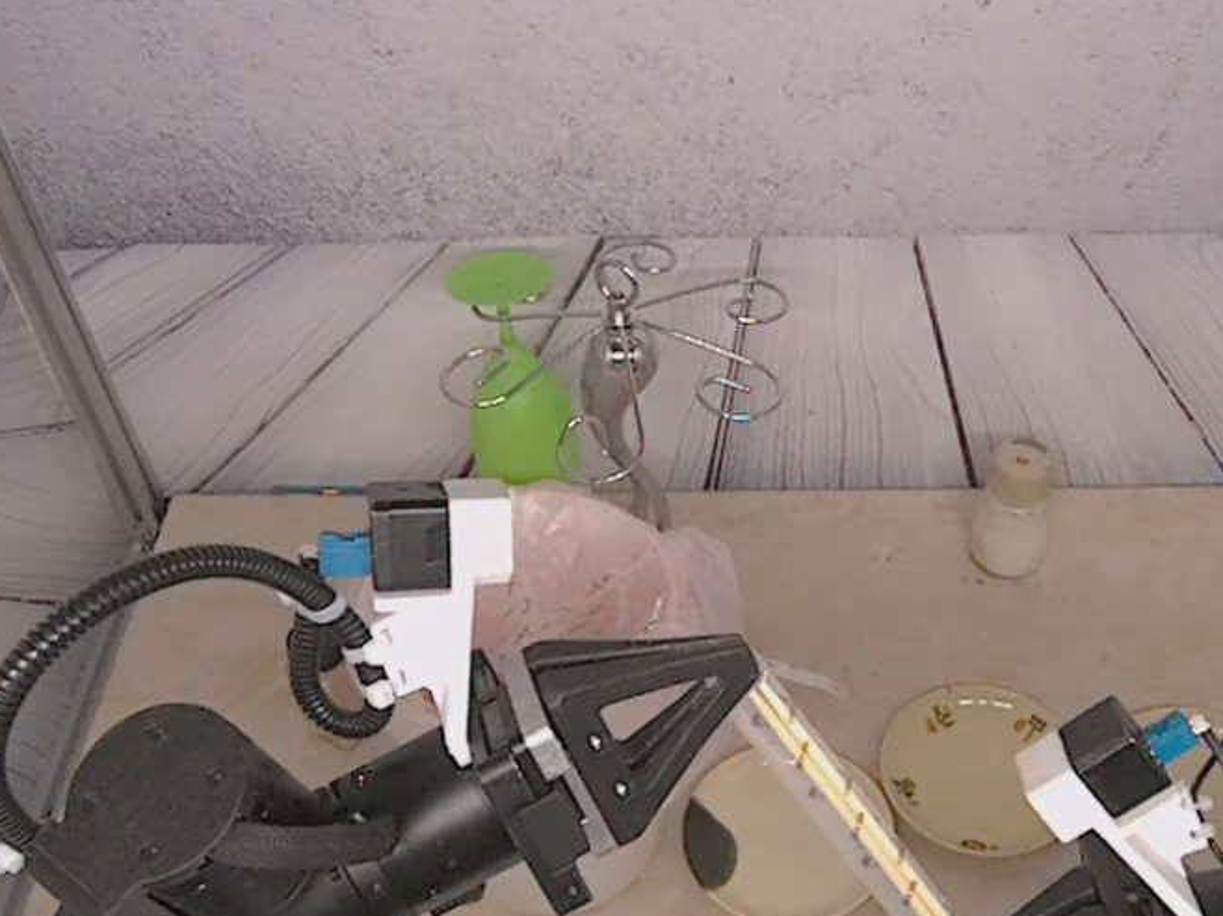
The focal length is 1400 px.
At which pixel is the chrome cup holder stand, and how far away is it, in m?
(625, 327), 0.924 m
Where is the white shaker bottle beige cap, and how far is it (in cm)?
(1010, 532), 116.6 cm
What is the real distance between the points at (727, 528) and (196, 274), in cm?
47.7
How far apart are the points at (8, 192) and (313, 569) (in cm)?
74.1
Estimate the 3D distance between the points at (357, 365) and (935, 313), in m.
0.479
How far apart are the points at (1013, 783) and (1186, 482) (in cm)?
82.6
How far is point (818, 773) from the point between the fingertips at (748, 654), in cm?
5.5
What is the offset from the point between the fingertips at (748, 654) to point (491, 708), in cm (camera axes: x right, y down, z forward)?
-8.7, 1.7, -3.6
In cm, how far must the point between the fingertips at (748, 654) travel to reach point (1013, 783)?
11.1
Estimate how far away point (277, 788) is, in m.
0.428
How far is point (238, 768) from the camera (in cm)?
41.0
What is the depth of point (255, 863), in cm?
40.3
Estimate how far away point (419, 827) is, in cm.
47.2
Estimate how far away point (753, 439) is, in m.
1.229
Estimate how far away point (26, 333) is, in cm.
109.4
